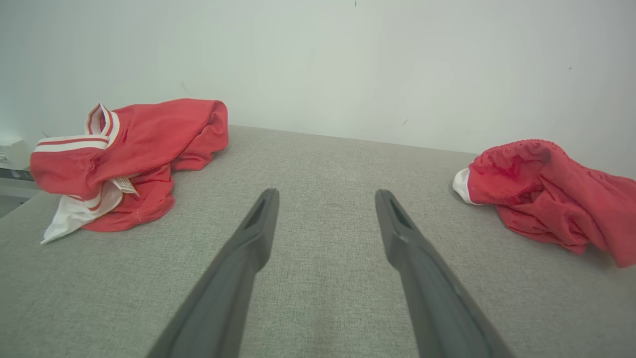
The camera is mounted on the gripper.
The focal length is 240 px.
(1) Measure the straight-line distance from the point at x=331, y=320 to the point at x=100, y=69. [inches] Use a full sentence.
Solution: The direct distance between the point at x=331, y=320 and the point at x=100, y=69 works out to 32.5 in.
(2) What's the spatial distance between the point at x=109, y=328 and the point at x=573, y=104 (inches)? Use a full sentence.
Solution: The Euclidean distance from the point at x=109, y=328 to the point at x=573, y=104 measures 40.0 in.
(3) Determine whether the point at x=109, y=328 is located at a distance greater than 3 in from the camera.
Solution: Yes
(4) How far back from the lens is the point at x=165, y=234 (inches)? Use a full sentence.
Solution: As far as I can tell, the point at x=165, y=234 is 9.1 in from the camera.
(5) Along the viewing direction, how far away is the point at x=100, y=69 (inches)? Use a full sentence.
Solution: The camera's distance to the point at x=100, y=69 comes out to 23.6 in.
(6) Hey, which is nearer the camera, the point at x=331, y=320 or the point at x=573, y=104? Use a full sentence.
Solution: In the depth comparison of the point at x=331, y=320 and the point at x=573, y=104, the closer one is the point at x=331, y=320.
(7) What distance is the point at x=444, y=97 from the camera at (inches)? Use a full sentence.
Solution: The camera is separated from the point at x=444, y=97 by 24.3 in.
